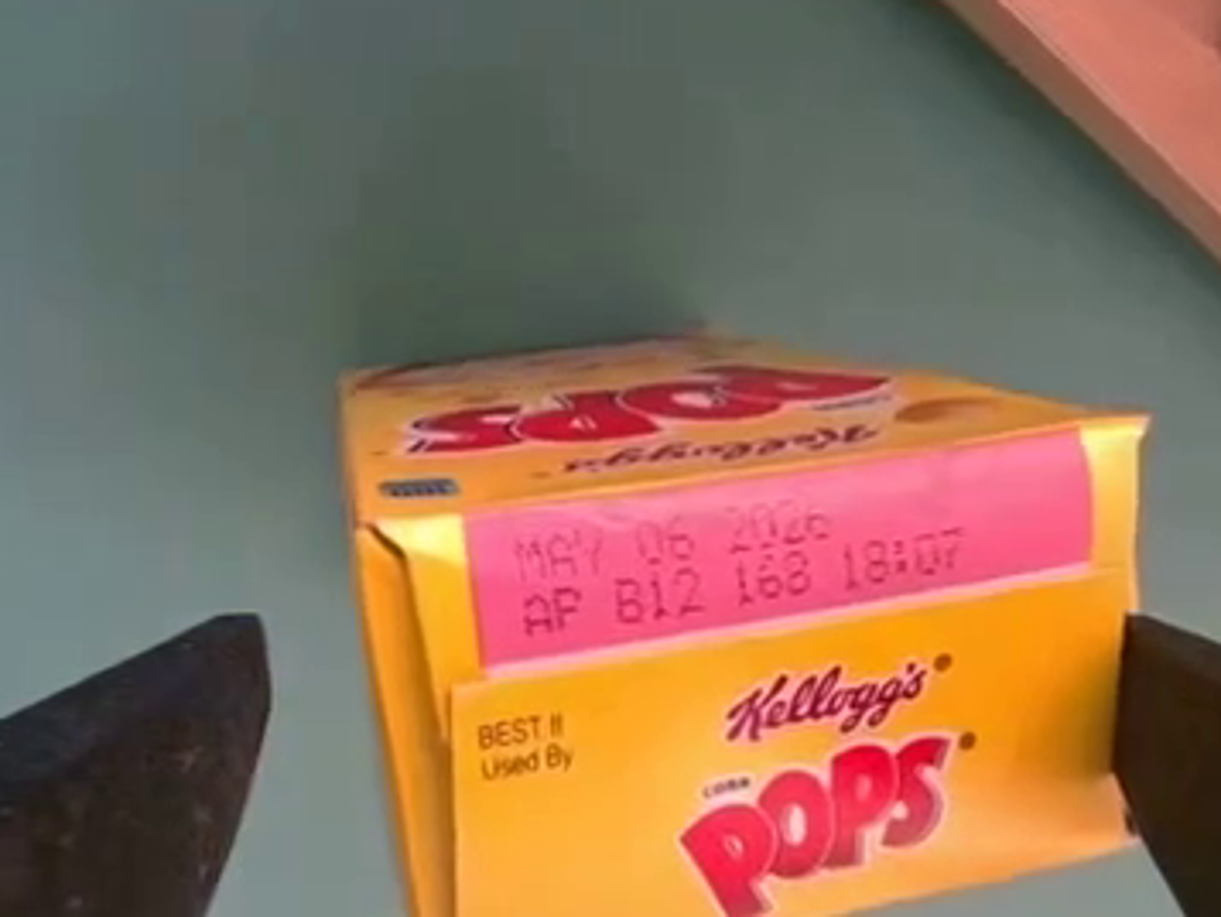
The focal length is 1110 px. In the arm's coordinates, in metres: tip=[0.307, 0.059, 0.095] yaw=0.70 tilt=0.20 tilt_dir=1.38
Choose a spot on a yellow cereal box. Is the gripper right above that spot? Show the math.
Yellow cereal box: pixel (747, 562)
Spot straight below the gripper: (686, 662)
Error right in the picture ≈ 0.001 m
Error up in the picture ≈ 0.015 m
Picture right, in the arm's axes = (cos(yaw), sin(yaw)) = (cos(0.70), sin(0.70)) = (0.765, 0.644)
Picture up, in the arm's axes = (-sin(yaw), cos(yaw)) = (-0.644, 0.765)
Move = error right * picture right + error up * picture up = 0.001 * (0.765, 0.644) + 0.015 * (-0.644, 0.765) = (-0.009, 0.012) m
Goal = tip + move = (0.307, 0.059) + (-0.009, 0.012) = (0.298, 0.071) m
Distance to move = sqrt((-0.009)^2 + 0.012^2) = 0.015 m
Lined up (within 0.02 m)? 0.015 < 0.02, so yes
